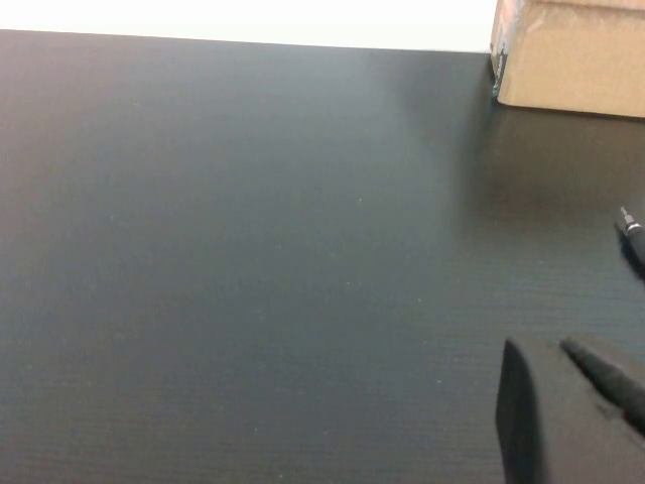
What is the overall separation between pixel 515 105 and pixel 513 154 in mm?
73

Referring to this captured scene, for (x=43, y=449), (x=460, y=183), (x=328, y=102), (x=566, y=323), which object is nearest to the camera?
(x=43, y=449)

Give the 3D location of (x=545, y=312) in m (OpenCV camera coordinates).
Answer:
(0.120, 0.030, 0.326)

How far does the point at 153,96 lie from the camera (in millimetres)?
496

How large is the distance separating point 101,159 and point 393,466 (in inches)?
11.44

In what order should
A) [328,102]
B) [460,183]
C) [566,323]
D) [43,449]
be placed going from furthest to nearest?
1. [328,102]
2. [460,183]
3. [566,323]
4. [43,449]

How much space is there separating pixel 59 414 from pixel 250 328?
0.095 m

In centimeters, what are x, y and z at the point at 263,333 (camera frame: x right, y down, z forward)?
(-2.8, 3.9, 31.0)

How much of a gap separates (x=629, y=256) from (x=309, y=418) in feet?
0.717

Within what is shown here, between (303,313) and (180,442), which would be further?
(303,313)

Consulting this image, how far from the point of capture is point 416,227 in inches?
14.86

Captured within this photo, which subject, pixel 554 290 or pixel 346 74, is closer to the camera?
pixel 554 290

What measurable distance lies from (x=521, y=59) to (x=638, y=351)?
0.835 ft

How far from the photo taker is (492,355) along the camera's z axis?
11.92 inches

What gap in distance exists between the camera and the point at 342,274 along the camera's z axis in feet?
1.127

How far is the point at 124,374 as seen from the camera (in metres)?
0.289

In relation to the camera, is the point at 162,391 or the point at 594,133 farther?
the point at 594,133

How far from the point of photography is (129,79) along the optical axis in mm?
518

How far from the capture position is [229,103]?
0.492 metres

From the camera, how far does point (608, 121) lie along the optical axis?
48.4 cm

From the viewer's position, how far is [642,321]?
32.3cm

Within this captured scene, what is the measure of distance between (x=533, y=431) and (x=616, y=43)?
43.7cm

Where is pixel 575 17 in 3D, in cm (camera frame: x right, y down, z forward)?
(18.2, -16.9, 43.8)
